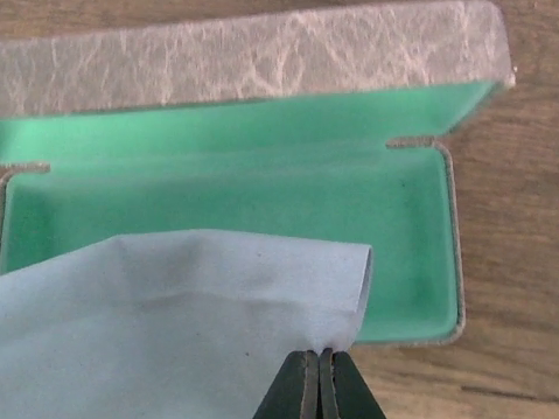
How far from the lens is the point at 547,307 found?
14.9 centimetres

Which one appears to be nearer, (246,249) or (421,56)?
(421,56)

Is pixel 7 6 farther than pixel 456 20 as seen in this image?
Yes

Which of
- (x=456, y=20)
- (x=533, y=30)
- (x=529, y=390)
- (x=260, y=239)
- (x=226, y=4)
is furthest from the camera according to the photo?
(x=226, y=4)

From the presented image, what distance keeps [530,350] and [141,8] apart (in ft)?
0.660

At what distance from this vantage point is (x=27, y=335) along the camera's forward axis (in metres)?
0.121

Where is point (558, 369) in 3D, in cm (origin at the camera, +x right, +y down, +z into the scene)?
(9.4, 5.4, 14.5)

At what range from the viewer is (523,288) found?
0.151 metres

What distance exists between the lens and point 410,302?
151 mm

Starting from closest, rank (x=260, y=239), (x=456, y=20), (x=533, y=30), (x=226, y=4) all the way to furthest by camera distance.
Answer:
1. (x=456, y=20)
2. (x=260, y=239)
3. (x=533, y=30)
4. (x=226, y=4)

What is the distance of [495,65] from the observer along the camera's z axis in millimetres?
83

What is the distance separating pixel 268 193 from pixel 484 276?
0.083m

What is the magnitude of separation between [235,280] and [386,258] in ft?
0.217

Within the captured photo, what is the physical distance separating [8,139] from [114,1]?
0.085m

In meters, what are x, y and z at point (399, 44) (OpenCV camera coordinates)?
(0.023, -0.031, 0.085)

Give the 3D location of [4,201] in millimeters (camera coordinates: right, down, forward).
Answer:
(-100, -3, 172)

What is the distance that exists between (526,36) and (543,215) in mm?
69

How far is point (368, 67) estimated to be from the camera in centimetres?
8.6

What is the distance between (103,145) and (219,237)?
0.065 m

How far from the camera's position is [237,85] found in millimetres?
91

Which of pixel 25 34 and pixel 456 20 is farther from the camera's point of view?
pixel 25 34

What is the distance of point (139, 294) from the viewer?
12.1 cm

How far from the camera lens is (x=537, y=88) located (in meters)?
0.162
